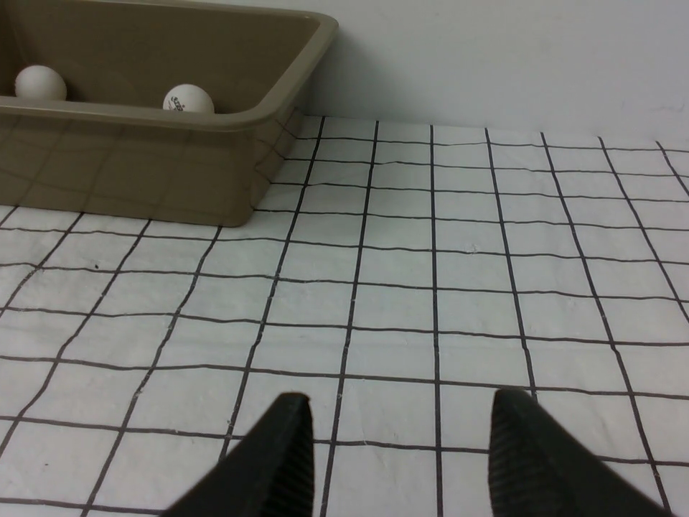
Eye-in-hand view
Measured from the camera, the point at (x=426, y=446) is 30 centimeters away.
The photo places the point at (x=375, y=473) at a depth of 29 centimeters.
The nearer to the camera, of the point at (x=166, y=64) and the point at (x=270, y=487), is the point at (x=270, y=487).
The photo places the point at (x=433, y=105) at a depth of 58 centimeters.
Comparing the point at (x=326, y=430) with the point at (x=586, y=495), the object at greater depth is the point at (x=326, y=430).
The 3D distance between the point at (x=166, y=64) and the point at (x=375, y=473) comes to 43 centimeters.
